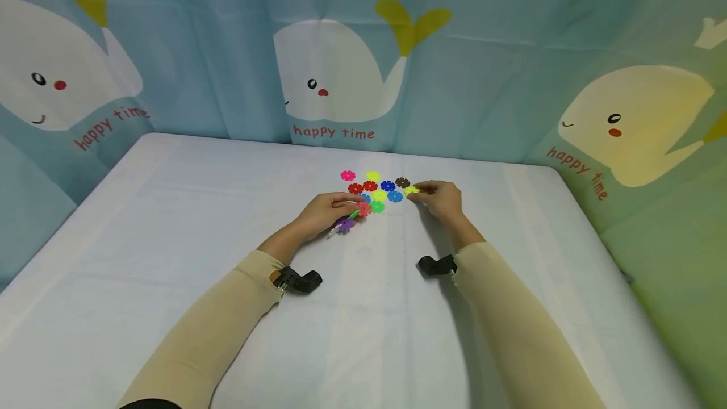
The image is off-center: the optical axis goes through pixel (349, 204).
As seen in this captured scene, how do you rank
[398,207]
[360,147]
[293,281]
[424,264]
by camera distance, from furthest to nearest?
[360,147] > [398,207] > [424,264] > [293,281]

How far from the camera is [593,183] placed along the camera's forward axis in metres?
0.606

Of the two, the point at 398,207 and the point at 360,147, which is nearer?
the point at 398,207

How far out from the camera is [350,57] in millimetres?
470

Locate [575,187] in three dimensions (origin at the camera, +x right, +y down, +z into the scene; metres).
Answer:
(0.545, -0.046, 0.651)

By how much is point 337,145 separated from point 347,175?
0.371ft

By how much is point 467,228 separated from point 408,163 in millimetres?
268

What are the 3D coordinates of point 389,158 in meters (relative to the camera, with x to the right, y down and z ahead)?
(0.097, -0.122, 0.654)

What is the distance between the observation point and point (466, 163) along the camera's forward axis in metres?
0.693

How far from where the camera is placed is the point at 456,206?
0.478m

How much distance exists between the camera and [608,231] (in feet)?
1.756

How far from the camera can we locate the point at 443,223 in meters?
0.464

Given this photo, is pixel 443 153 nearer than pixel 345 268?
No

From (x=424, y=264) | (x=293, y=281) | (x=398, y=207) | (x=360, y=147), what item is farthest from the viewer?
(x=360, y=147)

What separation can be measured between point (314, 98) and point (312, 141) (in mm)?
130

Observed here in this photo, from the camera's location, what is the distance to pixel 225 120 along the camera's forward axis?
0.603 m

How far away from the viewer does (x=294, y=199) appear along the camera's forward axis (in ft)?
1.723

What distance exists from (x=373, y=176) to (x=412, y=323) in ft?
1.100

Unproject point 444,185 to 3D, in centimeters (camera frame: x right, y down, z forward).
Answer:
(18.3, -3.9, 52.1)

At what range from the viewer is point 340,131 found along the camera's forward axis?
2.008 ft

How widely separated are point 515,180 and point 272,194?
0.558 m

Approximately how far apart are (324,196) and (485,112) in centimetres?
38.7

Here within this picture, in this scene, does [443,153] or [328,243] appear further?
[443,153]
